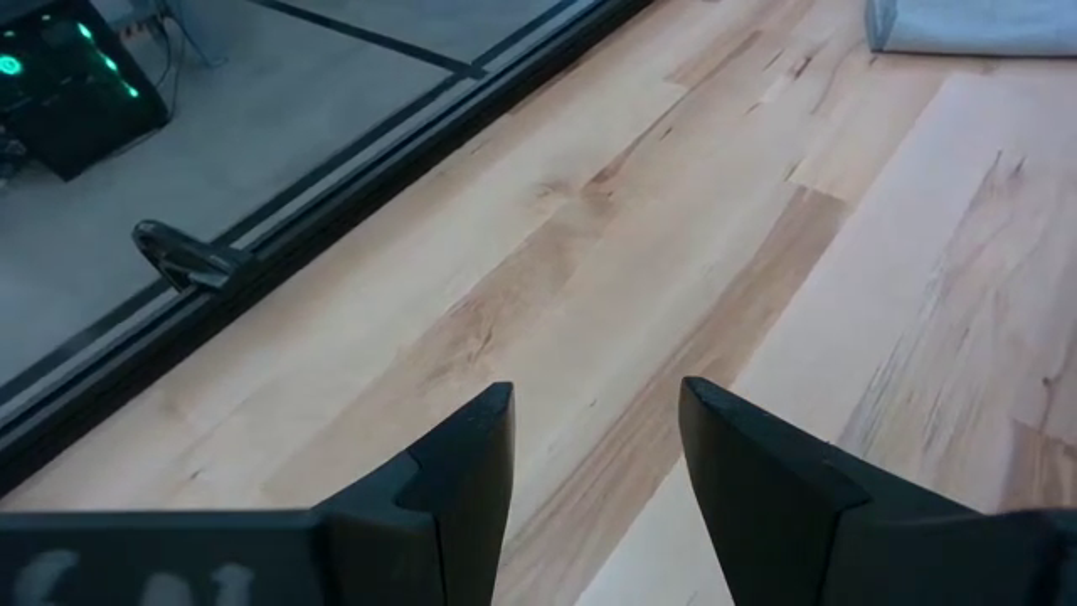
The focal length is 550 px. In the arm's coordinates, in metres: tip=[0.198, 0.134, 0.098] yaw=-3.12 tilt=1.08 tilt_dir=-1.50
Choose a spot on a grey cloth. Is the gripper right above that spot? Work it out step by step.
Grey cloth: at (1000, 27)
Spot straight below the gripper: (608, 568)
Offset right in the image ≈ 0.273 m
Offset up in the image ≈ 0.300 m
Image right, in the arm's axes = (cos(yaw), sin(yaw)) = (cos(-3.12), sin(-3.12)) = (-1.000, -0.022)
Image up, in the arm's axes = (-sin(yaw), cos(yaw)) = (0.022, -1.000)
Move = offset right × image right + offset up × image up = 0.273 × (-1.000, -0.022) + 0.300 × (0.022, -1.000) = (-0.266, -0.306) m
Target = tip + move = (0.198, 0.134) + (-0.266, -0.306) = (-0.068, -0.172) m
Length of the move = √((-0.266)² + (-0.306)²) = 0.405 m
Lined up (within 0.02 m)? 0.405 ≥ 0.02, so no
